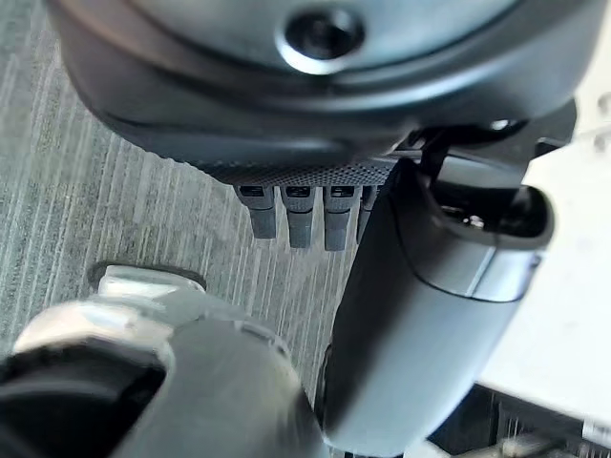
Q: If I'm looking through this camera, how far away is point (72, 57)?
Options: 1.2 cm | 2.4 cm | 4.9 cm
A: 4.9 cm
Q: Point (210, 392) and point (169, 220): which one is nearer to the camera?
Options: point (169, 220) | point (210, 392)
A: point (210, 392)
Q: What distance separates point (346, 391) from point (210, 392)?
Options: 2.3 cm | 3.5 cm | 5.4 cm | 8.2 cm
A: 3.5 cm
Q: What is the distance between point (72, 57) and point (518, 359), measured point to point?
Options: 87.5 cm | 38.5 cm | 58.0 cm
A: 58.0 cm
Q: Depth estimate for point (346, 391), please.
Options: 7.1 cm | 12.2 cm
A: 7.1 cm
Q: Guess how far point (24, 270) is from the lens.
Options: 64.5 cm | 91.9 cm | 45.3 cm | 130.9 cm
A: 45.3 cm
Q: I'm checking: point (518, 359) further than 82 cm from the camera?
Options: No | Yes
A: No
